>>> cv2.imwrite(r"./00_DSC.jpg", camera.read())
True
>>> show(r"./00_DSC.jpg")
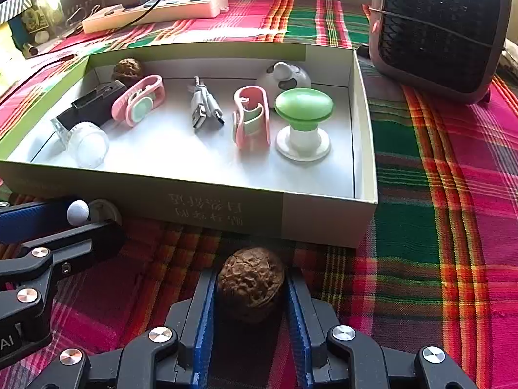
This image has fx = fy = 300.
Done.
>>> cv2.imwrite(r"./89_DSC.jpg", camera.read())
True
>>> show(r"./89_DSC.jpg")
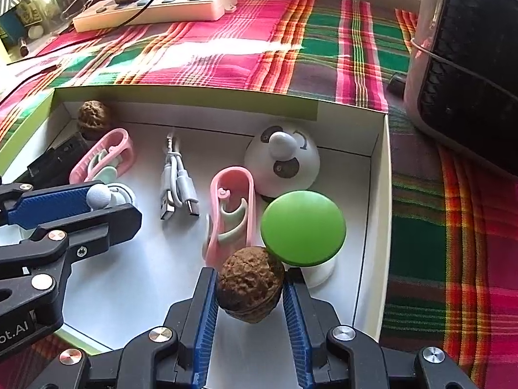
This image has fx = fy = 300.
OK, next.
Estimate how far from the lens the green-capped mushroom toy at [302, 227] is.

4.4 inches

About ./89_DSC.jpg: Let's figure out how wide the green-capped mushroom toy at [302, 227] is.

1.3 inches

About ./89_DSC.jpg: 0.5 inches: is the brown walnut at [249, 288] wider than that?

Yep

